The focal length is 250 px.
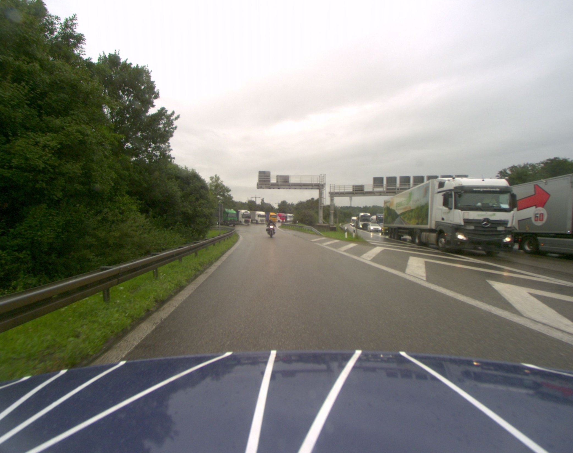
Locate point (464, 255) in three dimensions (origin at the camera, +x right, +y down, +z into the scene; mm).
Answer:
(7987, 1302, 11733)

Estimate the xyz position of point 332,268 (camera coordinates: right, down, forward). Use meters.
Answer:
(1.47, 1.36, 8.20)

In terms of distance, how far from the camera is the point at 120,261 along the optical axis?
39.7ft

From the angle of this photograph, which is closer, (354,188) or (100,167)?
(100,167)

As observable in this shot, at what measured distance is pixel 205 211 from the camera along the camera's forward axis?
2188 centimetres

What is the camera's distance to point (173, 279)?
22.1ft

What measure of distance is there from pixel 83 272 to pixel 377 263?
12.6m

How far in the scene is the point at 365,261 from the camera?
30.8 feet

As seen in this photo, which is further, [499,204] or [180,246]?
[180,246]

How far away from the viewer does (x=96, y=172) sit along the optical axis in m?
10.00

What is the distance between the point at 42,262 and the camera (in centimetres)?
822

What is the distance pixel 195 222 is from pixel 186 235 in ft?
8.71

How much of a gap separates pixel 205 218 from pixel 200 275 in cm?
1481

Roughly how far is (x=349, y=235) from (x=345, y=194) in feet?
59.6

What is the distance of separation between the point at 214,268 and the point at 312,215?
144 ft

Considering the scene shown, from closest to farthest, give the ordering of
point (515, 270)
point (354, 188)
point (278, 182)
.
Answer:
point (515, 270) → point (278, 182) → point (354, 188)

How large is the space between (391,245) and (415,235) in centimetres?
364

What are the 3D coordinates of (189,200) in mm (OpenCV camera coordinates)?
(-8674, -2307, 21839)

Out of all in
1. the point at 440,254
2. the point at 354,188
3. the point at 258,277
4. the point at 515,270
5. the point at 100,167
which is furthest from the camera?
the point at 354,188

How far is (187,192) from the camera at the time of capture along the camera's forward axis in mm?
22104

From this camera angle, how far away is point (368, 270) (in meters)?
7.87

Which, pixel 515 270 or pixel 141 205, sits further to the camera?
pixel 141 205

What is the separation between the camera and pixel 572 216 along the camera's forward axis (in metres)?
11.8
